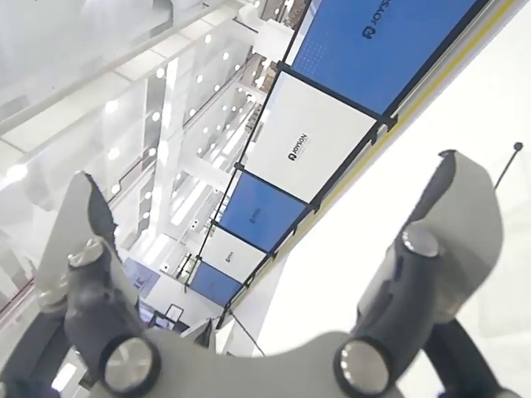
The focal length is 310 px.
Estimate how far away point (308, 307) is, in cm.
53.9
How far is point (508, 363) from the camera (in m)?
0.183
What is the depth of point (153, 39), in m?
4.704
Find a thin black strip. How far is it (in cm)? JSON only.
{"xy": [293, 72], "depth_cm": 263.4}
